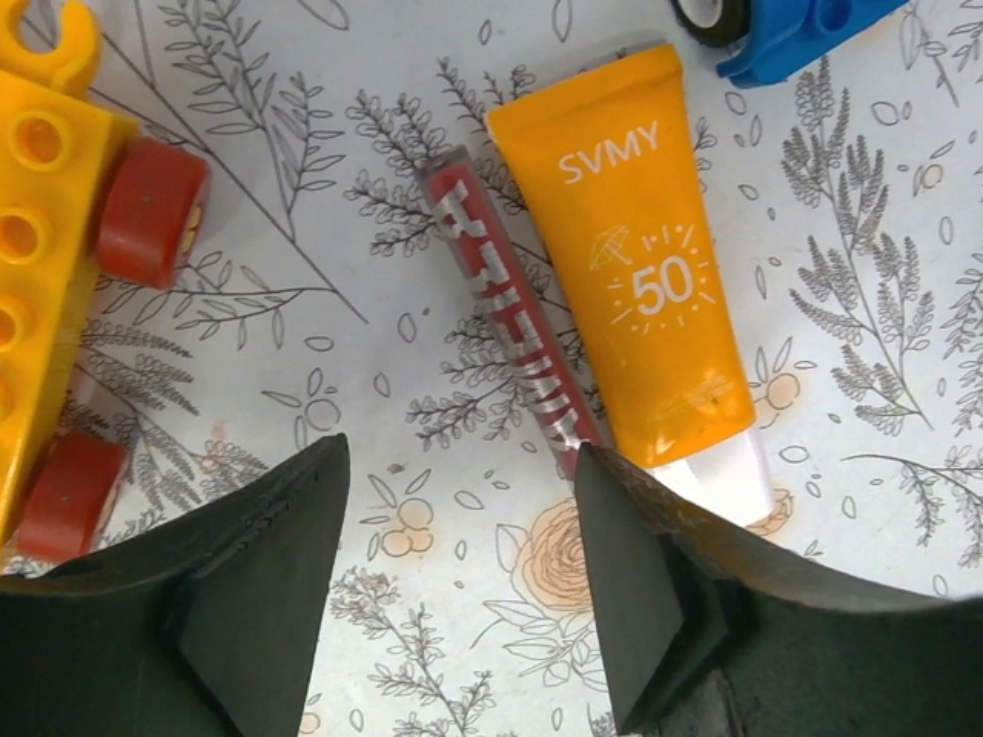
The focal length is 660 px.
To bring the orange sunscreen tube at pixel 590,137 horizontally closer to the yellow toy at pixel 20,191, is moving it leftward in the image the wrong way?

no

If the arm carries something sideways from the orange sunscreen tube at pixel 590,137 to the yellow toy at pixel 20,191, which direction does it move across the picture, right or left?

left

